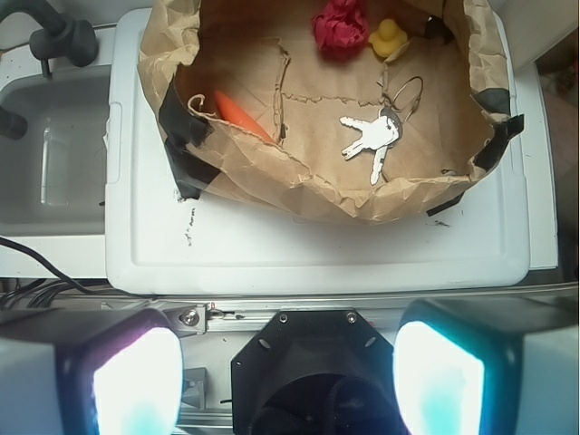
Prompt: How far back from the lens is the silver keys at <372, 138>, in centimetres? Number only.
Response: 28.7

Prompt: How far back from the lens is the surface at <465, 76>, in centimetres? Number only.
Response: 26.6

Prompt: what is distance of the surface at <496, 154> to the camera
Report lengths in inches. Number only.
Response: 6.8

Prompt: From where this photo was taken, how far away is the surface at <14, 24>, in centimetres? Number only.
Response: 29.3

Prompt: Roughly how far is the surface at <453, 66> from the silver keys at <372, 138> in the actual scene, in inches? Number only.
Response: 4.1

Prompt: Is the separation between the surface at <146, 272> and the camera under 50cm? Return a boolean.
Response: True

